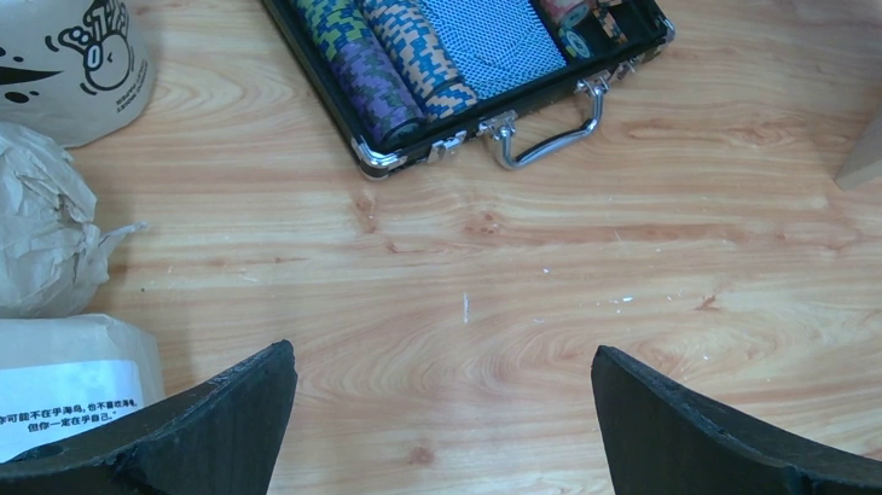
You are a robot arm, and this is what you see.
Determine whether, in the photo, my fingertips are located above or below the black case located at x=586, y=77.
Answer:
below
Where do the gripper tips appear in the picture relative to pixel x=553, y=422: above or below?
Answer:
above
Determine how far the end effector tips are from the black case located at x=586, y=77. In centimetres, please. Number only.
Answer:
33.3
